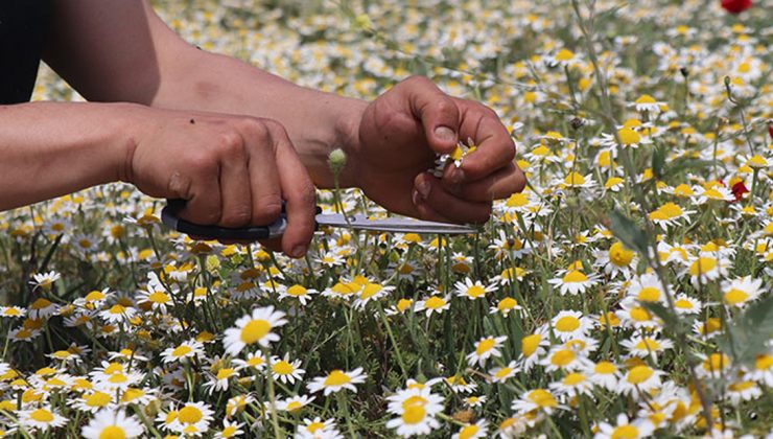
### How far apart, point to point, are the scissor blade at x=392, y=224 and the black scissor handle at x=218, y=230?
Around 146 mm

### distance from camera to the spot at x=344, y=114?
Around 1154 mm

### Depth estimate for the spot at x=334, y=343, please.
Around 1098 mm

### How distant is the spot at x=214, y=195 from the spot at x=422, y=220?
Around 182 mm

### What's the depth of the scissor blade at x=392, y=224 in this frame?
Around 1091 mm

